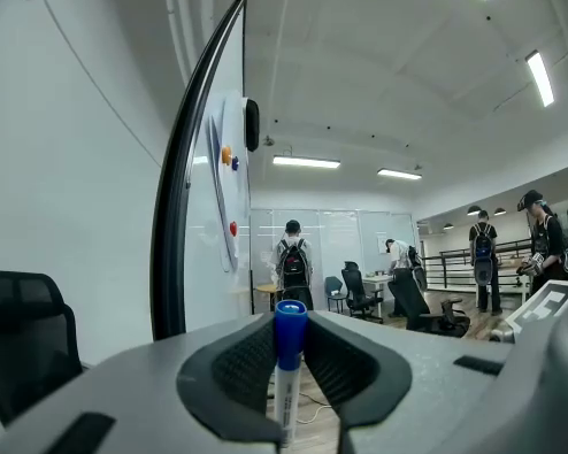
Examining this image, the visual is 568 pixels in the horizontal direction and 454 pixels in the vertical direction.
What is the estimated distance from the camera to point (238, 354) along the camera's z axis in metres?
0.067

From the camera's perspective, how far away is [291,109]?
2810 mm

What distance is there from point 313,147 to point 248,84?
74.88 inches

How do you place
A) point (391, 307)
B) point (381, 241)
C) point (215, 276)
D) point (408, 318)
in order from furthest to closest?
point (381, 241) → point (391, 307) → point (408, 318) → point (215, 276)

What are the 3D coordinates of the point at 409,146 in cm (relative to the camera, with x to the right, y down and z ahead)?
(307.2, -197.8, 347.3)

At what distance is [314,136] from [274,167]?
1.139 meters

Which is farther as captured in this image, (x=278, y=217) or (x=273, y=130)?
(x=278, y=217)

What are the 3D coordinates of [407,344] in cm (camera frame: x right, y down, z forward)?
(5.0, 4.8, 5.4)

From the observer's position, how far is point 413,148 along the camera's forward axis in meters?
3.527

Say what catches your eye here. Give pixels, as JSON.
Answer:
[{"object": "whiteboard marker", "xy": [283, 395]}]

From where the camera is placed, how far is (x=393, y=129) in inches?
120.34

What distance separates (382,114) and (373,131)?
47.8 cm

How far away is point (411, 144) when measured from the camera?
11.118ft

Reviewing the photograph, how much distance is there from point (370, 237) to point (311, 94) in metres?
3.288

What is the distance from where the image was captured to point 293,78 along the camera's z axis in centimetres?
219.2

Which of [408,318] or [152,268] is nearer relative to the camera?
[152,268]

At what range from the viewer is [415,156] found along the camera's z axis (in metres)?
3.799

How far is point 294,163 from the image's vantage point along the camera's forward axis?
9.750 feet
